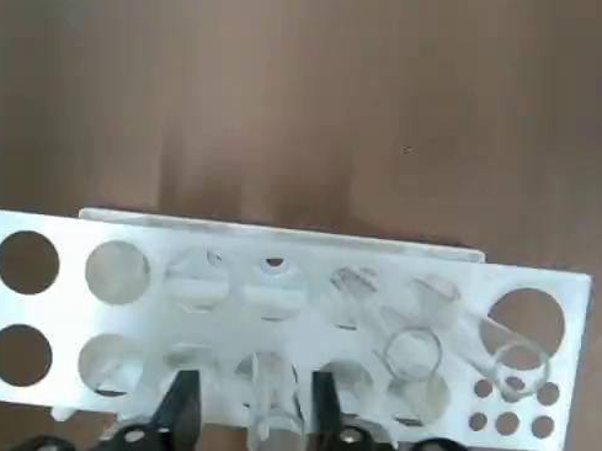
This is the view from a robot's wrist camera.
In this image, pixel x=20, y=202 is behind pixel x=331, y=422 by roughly 14.3 cm.
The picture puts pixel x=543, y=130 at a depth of 27.4 cm.
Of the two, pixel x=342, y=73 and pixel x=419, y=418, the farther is pixel x=342, y=73.
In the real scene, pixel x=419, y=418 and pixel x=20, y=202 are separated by 23.2 cm, point to point.
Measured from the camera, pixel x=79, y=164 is 25.9 cm away.
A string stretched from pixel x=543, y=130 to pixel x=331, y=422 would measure 22.8 cm.
